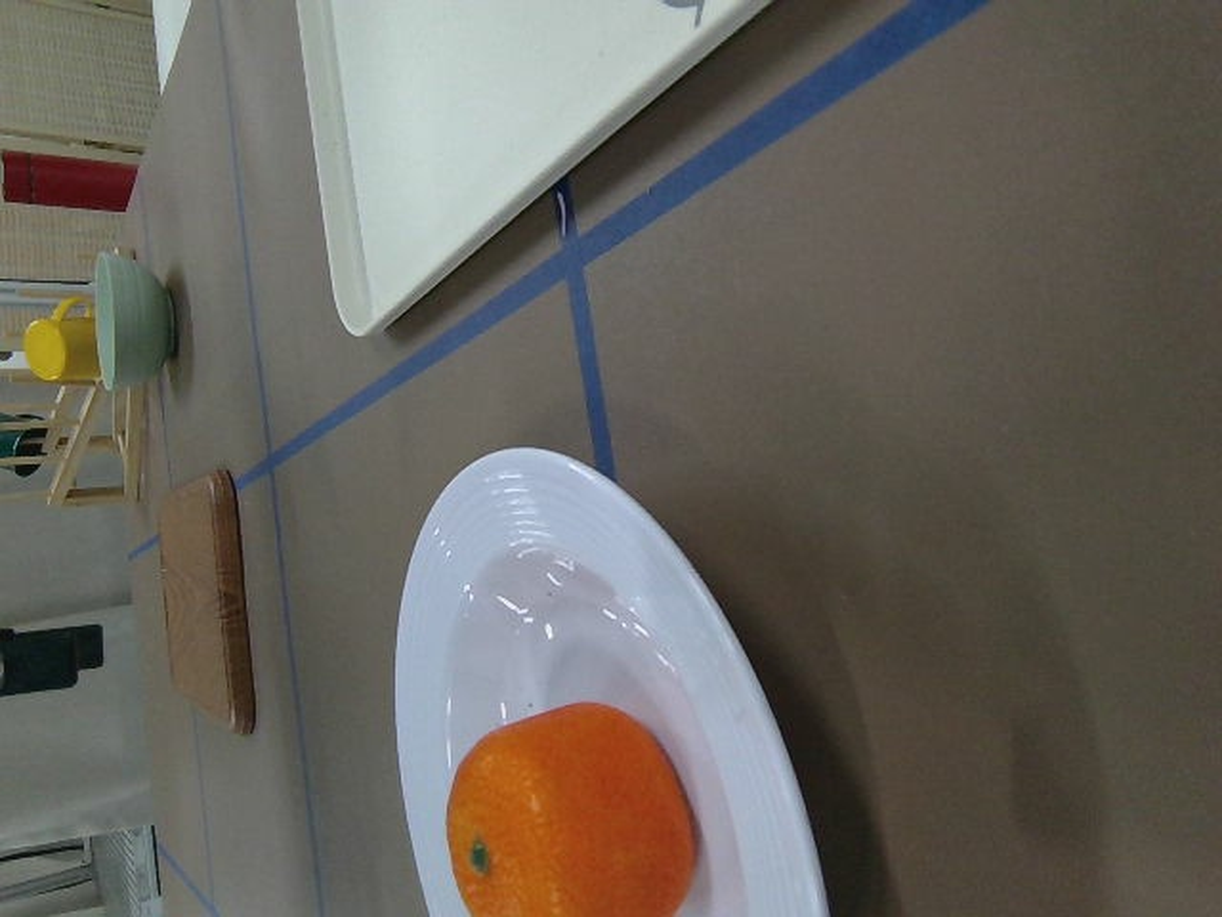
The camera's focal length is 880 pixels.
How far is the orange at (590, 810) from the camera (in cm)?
24.6
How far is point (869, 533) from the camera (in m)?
0.201
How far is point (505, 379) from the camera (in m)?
0.335
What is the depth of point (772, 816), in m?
0.182
